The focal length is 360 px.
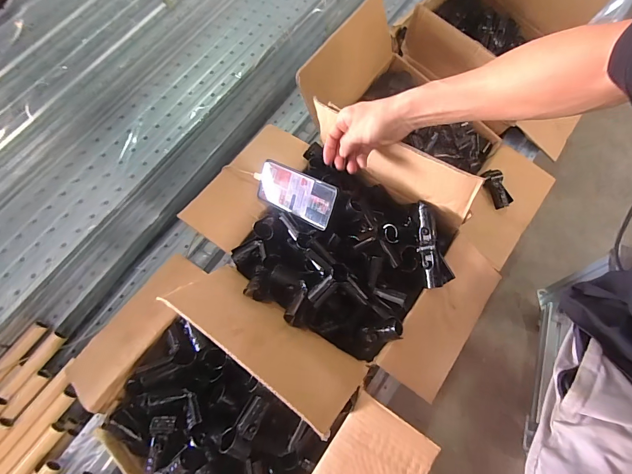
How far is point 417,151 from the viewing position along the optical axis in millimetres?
520

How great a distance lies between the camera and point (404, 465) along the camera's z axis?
487mm

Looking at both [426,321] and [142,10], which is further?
[142,10]

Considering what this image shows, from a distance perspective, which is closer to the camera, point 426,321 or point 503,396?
point 426,321

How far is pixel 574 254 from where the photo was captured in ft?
2.809

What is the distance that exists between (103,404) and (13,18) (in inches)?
24.70

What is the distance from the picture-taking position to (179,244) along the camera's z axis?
887 millimetres

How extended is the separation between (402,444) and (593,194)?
875 mm

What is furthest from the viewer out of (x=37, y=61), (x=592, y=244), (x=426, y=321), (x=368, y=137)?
(x=592, y=244)

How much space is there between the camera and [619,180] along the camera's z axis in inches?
36.04

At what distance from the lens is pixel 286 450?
52.4cm

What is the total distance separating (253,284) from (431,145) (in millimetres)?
475

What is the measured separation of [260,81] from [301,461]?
2.743 feet

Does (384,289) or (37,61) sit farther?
(37,61)

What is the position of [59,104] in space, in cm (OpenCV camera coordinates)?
(-48.3, -25.2, 73.3)

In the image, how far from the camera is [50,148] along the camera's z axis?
0.757 metres

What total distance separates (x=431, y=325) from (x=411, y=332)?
0.137ft

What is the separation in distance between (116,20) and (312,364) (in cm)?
74.8

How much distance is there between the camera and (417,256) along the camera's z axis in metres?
0.576

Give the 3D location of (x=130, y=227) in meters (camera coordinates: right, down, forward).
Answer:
(-0.401, -0.022, 0.828)

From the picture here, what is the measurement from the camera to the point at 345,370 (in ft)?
1.730

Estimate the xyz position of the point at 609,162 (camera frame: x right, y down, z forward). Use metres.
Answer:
(0.830, -0.211, 0.924)

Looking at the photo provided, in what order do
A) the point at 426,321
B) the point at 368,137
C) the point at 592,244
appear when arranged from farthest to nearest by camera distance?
the point at 592,244 → the point at 426,321 → the point at 368,137
